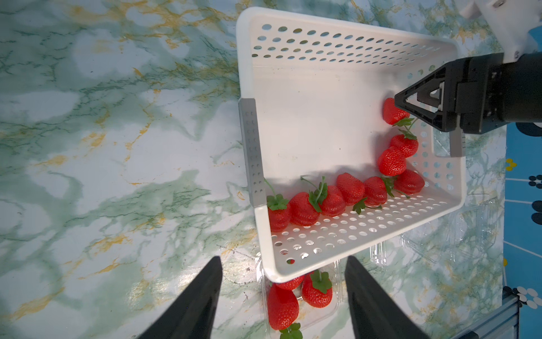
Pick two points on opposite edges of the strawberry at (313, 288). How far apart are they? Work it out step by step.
Actual size: about 3.9 cm
Edge pixels: (301, 288), (332, 288)
Size in the image = 332 - 301 = 31 px
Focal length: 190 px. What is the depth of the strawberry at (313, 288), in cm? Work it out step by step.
Depth = focal length * actual size / size in the image = 190 * 3.9 / 31 = 23.9 cm
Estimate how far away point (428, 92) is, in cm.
22.1
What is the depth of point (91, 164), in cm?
17.6
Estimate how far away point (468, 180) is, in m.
0.423
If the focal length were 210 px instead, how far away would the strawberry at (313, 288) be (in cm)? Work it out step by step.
Depth = focal length * actual size / size in the image = 210 * 3.9 / 31 = 26.4 cm
